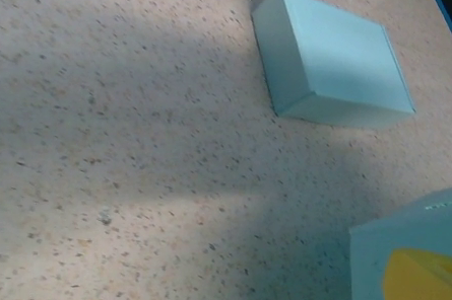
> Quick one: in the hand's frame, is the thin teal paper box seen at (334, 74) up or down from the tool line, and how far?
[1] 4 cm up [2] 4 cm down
2
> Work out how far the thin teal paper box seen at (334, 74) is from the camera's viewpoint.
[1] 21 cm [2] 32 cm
2
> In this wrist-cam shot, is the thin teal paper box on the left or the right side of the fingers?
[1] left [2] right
2
